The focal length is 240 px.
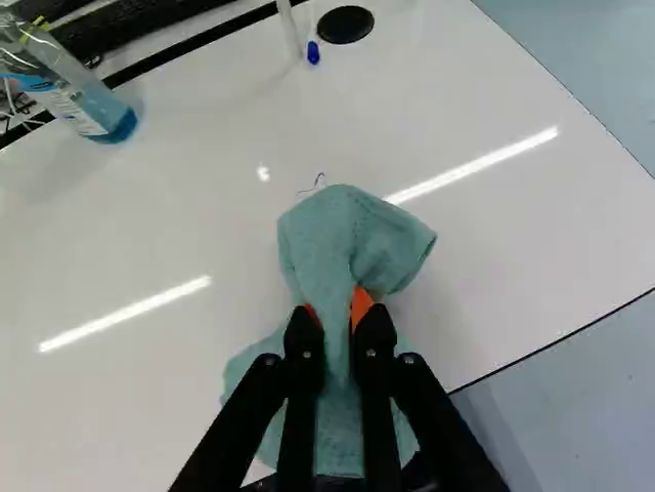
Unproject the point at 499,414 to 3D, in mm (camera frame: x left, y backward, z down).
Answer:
(-566, -831, 554)

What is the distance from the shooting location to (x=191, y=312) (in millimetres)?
269

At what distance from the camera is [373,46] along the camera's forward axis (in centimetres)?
35.6

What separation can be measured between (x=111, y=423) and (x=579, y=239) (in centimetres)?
51.6

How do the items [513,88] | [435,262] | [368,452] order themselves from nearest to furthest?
[368,452] < [435,262] < [513,88]

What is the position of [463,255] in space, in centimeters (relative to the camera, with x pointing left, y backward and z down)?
(-13.1, -25.3, 0.1)

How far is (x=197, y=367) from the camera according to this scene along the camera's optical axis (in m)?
0.250

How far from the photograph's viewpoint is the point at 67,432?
24.5 centimetres

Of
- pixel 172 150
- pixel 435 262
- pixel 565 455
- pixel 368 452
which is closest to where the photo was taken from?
pixel 368 452

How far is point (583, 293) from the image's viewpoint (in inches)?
9.02

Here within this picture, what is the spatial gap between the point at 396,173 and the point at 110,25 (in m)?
0.556

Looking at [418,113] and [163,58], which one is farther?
[163,58]

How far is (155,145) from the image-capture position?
0.349 meters

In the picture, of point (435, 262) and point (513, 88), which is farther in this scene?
point (513, 88)

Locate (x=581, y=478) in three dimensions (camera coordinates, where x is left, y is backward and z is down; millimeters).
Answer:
(-803, -744, 732)

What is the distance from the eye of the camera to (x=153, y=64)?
0.405 meters

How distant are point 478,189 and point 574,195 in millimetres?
99

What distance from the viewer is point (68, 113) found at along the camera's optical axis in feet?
0.992

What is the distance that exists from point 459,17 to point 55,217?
2.130 feet

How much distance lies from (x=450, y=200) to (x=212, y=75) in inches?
15.90

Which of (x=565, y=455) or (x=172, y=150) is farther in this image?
(x=565, y=455)

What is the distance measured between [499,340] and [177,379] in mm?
321

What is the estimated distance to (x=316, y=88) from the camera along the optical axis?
1.131 feet
